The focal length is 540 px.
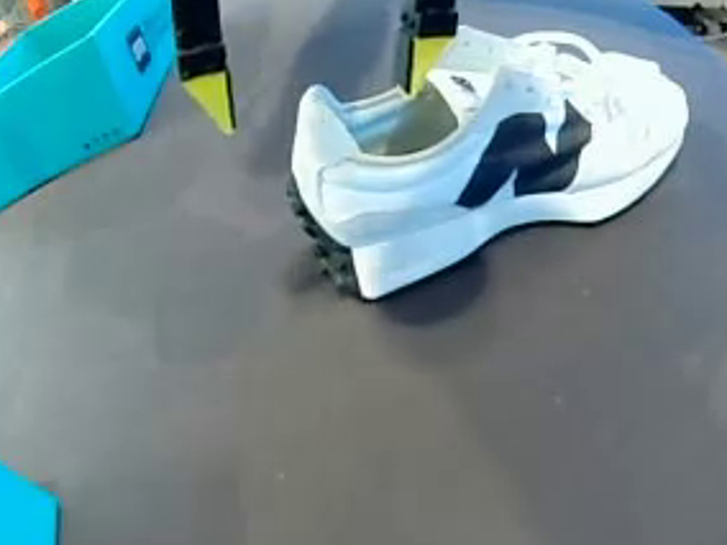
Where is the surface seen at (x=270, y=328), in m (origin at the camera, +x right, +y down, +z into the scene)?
(-0.060, 0.033, 0.340)

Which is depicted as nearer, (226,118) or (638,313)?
(226,118)

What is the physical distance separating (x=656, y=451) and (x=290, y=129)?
40.9 cm

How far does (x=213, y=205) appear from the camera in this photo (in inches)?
17.45

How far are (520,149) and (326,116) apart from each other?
0.111 metres

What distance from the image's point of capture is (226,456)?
287mm

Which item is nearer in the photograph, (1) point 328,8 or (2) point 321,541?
(2) point 321,541

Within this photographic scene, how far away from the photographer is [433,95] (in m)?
0.307

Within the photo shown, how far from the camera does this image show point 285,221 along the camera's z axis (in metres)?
0.406

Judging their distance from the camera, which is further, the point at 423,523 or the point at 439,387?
the point at 439,387

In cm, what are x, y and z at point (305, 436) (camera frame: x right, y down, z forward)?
(-3.3, 8.6, 28.4)

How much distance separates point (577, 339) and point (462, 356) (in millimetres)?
66

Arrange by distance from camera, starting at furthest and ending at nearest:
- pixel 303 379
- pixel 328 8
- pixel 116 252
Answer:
pixel 328 8 → pixel 116 252 → pixel 303 379

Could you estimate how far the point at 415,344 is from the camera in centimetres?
30.6

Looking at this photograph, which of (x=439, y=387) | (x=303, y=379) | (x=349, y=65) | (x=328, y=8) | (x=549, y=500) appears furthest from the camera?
(x=328, y=8)

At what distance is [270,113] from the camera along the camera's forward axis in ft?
1.727

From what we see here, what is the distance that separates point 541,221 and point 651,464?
0.588ft

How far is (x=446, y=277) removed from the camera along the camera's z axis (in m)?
0.334

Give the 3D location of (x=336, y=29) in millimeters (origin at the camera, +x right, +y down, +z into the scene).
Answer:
(-51, -311, 649)

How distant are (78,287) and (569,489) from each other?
1.359 feet

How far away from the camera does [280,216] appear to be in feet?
1.347

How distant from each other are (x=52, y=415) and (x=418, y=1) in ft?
1.153

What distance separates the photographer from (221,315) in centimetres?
35.8
